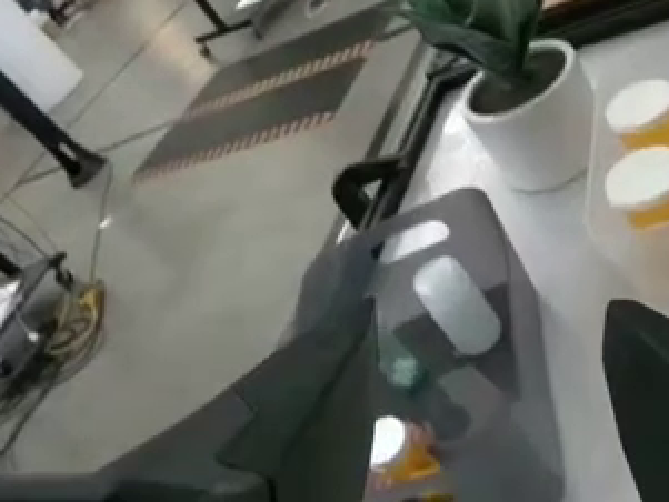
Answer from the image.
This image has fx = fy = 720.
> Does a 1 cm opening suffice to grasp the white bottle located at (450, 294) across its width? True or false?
false
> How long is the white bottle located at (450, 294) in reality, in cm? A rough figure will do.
7 cm
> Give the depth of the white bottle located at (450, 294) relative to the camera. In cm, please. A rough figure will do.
43 cm
